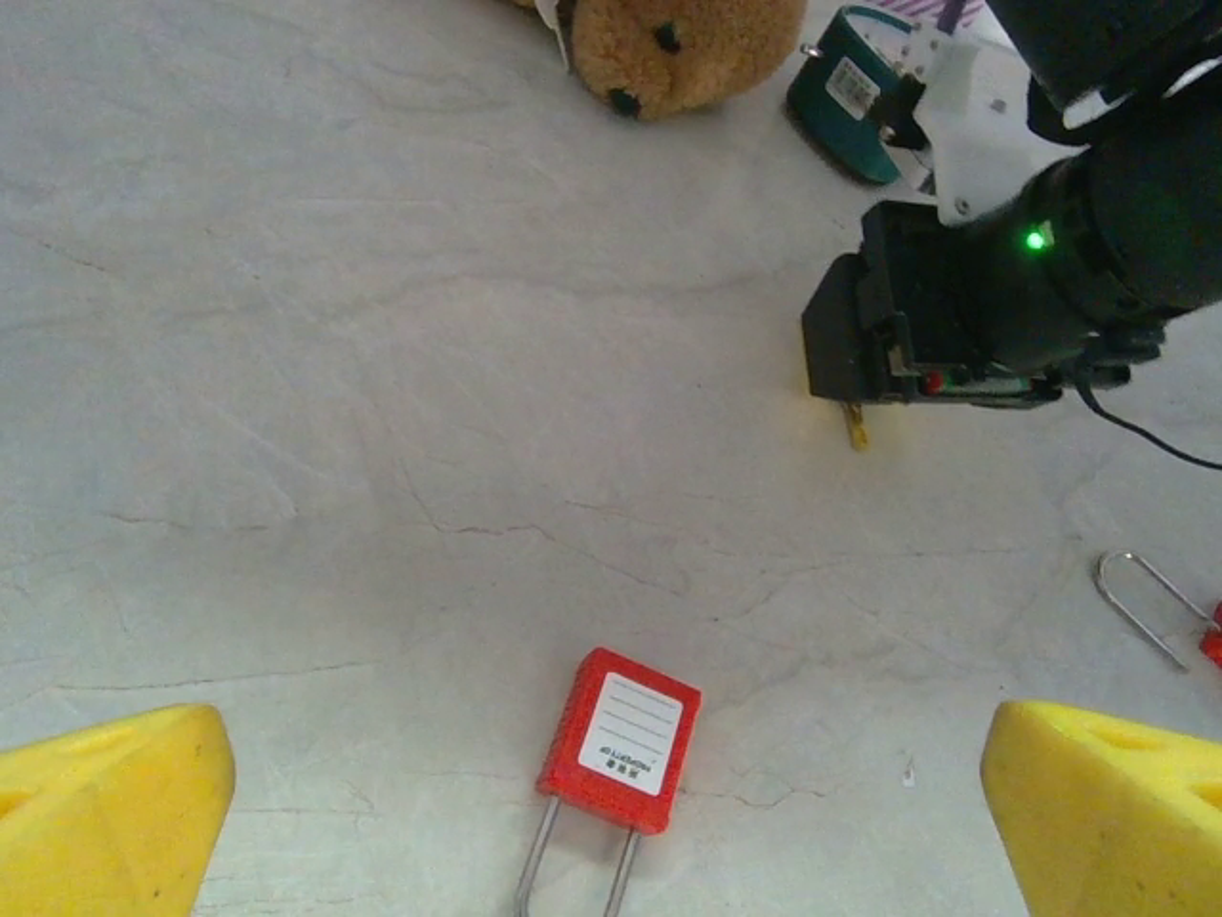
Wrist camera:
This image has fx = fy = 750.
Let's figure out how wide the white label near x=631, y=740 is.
It measures about 2.6 centimetres.
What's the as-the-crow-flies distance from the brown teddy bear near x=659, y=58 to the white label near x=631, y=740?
31.8 centimetres or so.
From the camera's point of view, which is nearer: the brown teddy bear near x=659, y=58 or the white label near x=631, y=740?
Closer: the white label
